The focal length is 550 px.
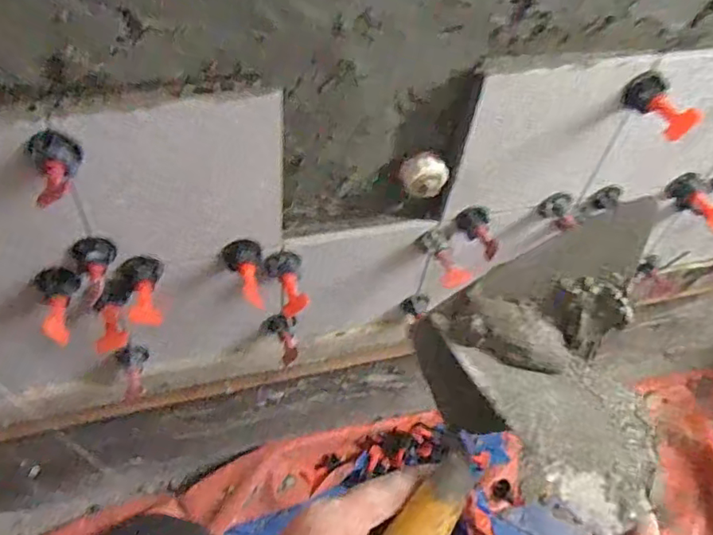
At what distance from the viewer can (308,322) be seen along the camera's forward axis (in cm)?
56.8

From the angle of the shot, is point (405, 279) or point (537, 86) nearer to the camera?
point (537, 86)

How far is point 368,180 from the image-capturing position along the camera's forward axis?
18.66 inches

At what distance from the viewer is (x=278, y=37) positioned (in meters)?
0.347

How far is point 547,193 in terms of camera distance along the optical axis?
1.770 ft

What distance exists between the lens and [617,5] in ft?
1.367

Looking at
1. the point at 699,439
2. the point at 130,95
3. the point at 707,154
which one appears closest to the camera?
the point at 130,95

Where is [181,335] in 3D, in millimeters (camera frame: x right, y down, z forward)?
(-169, 66, 520)

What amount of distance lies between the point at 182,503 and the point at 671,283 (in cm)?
73.8

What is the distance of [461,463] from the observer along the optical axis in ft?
0.961

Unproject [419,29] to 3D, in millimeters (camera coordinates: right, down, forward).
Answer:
(43, -164, 383)

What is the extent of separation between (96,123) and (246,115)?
97 millimetres

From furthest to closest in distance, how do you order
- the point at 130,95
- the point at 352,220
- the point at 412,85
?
the point at 352,220, the point at 412,85, the point at 130,95

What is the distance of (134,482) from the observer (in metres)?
0.819

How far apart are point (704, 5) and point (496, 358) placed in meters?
0.342

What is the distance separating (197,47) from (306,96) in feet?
0.271

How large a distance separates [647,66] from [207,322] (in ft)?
1.437

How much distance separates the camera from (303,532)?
0.885ft

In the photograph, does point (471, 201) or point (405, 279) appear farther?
point (405, 279)

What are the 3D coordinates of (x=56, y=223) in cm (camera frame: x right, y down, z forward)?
(-23.6, -3.5, 41.8)

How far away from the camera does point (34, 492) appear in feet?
2.539

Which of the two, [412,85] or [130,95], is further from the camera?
[412,85]

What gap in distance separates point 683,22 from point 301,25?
0.309 meters
